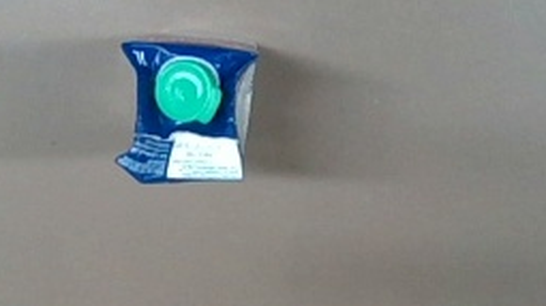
the green cap at 185,82 breadth: 1.3 in
sensor-to-green cap at 185,82 distance: 16.4 in
